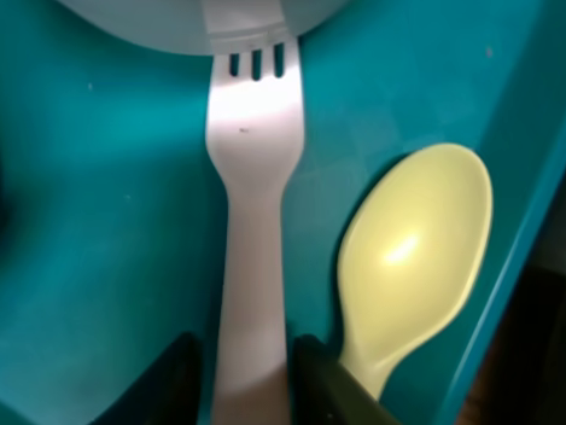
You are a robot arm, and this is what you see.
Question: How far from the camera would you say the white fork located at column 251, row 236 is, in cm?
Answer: 9.7 cm

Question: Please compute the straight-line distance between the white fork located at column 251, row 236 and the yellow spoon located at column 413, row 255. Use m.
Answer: 0.042 m

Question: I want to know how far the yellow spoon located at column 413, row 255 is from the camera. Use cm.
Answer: 10.3 cm

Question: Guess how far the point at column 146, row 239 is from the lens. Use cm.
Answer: 10.3 cm

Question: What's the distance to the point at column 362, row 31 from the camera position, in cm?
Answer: 11.5 cm

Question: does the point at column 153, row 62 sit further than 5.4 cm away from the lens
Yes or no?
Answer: yes

